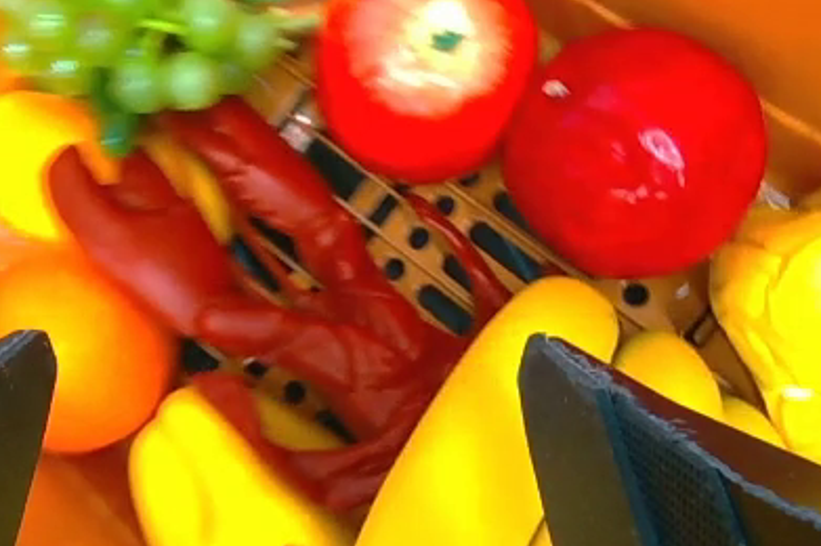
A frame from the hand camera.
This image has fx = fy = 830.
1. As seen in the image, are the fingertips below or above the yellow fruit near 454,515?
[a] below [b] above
[b] above
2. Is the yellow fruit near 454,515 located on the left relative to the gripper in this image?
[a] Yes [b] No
[b] No
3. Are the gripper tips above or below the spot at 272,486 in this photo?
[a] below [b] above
[b] above
